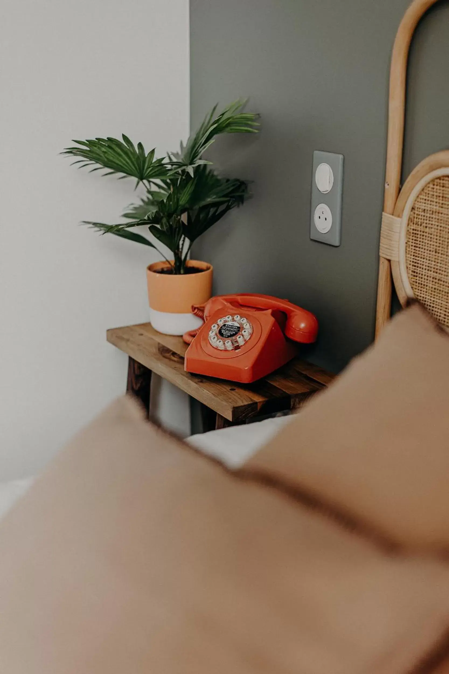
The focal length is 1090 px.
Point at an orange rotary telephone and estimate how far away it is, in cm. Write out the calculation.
Pixel: (246, 336)
Endpoints: (186, 352), (315, 319)
Span in the image = √((315 - 186)² + (352 - 319)²) = 133 px
Real span ≈ 21.3 cm
Distance from the camera = focal length · real span / span in the image = 1090 · 21.3 / 133 = 174.6 cm
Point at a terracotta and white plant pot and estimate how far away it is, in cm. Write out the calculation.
Pixel: (177, 296)
Endpoints: (158, 332), (197, 260)
Span in the image = √((197 - 158)² + (332 - 260)²) = 82 px
Real span ≈ 14.3 cm
Distance from the camera = focal length · real span / span in the image = 1090 · 14.3 / 82 = 190.1 cm
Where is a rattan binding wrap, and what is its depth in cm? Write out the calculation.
Pixel: (390, 236)
Endpoints: (390, 215), (390, 259)
Span in the image = 259 - 215 = 44 px
Real span ≈ 6.4 cm
Distance from the camera = focal length · real span / span in the image = 1090 · 6.4 / 44 = 158.5 cm
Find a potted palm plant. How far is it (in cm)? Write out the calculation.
Pixel: (174, 209)
Endpoints: (170, 333), (216, 106)
Span in the image = √((216 - 170)² + (333 - 106)²) = 232 px
Real span ≈ 40.1 cm
Distance from the camera = focal length · real span / span in the image = 1090 · 40.1 / 232 = 188.4 cm
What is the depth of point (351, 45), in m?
1.663
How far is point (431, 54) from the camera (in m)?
1.534
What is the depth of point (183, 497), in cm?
110.8
